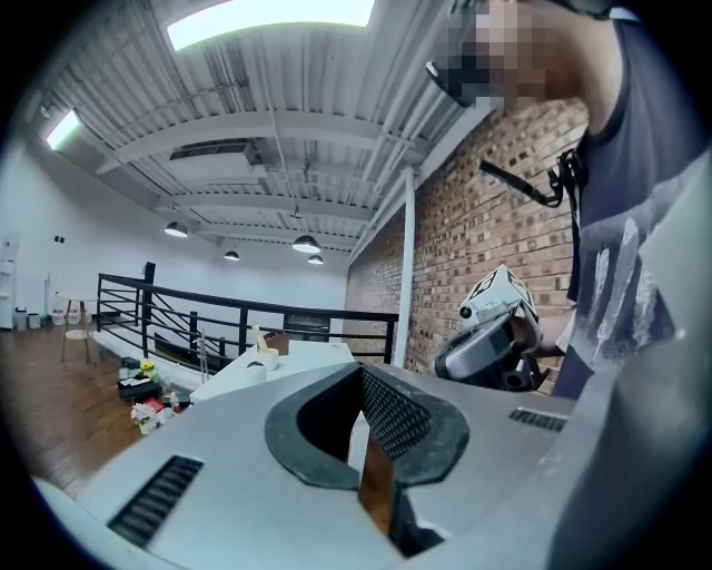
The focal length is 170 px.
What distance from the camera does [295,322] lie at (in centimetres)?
607.2

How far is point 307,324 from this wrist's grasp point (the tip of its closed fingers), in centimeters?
656.9

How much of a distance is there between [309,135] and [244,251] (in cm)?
526.3

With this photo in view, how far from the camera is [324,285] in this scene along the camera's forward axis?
18.739 feet

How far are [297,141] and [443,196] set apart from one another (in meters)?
1.859

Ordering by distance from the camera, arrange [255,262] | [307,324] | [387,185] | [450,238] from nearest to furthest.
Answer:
[450,238] < [387,185] < [255,262] < [307,324]

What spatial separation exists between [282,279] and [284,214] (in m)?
2.433

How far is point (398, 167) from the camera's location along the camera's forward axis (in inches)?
71.88

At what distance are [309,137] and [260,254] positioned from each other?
4.957 m

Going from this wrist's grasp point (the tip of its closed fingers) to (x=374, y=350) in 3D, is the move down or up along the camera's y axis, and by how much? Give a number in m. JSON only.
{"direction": "down", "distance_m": 0.980}

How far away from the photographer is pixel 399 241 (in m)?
2.043

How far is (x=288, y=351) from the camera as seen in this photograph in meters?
0.838

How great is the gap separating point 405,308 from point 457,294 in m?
0.499

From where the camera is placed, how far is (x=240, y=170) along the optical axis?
173.7 centimetres

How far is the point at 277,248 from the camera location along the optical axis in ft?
17.979

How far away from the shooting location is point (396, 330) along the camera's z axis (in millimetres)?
1860

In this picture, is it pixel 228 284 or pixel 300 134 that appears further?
pixel 228 284

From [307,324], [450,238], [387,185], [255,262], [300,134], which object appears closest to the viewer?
[450,238]

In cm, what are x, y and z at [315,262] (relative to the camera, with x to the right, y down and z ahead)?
(-135.3, -66.4, 514.0)

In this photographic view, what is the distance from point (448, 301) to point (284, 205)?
3253 millimetres

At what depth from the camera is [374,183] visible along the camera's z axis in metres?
2.079

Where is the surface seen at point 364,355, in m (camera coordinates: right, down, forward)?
(0.056, 0.706, 1.559)

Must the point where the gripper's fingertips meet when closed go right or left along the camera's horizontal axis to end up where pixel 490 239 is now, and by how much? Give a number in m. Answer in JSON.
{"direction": "right", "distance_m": 0.720}

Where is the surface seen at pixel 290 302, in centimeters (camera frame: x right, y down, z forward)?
(-229.5, 64.3, 544.6)

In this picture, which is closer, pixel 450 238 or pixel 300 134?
pixel 450 238

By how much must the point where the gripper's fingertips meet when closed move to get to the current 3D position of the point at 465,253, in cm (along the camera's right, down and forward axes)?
(67.9, -24.7, 85.6)

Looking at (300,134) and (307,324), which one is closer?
(300,134)
